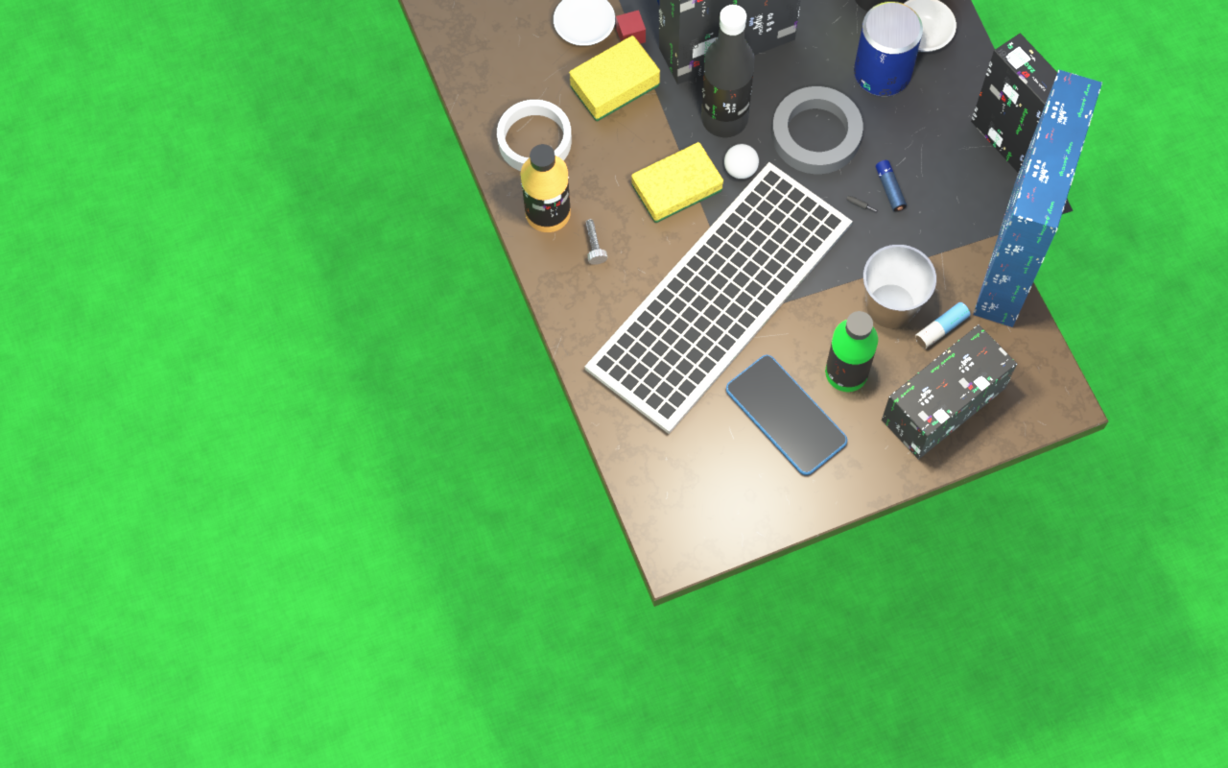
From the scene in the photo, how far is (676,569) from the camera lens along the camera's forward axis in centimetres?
218.4

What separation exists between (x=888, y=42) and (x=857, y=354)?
416 millimetres

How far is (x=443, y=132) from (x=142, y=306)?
59.1 cm

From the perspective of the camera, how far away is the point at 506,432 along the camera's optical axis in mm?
3063

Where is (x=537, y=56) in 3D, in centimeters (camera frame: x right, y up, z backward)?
(-9.8, 42.3, -244.4)

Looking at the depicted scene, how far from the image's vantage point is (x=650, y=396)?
2247mm

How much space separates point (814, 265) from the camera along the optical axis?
7.608 ft

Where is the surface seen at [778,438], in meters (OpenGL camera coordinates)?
(0.194, -0.064, -2.235)

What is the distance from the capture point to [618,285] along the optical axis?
7.613 ft

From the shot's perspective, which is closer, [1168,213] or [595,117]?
[595,117]

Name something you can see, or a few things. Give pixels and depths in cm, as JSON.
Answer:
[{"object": "cup", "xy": [897, 284], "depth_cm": 231.0}, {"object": "bottle", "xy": [728, 77], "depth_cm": 226.3}]

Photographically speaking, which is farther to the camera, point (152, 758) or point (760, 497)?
point (152, 758)

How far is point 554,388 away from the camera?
3091 mm

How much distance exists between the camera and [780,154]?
2.377 m

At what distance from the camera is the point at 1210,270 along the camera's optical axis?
3.155 metres

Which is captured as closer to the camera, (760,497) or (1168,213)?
(760,497)

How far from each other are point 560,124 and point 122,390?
107.4 cm

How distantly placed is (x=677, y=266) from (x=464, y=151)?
0.317m
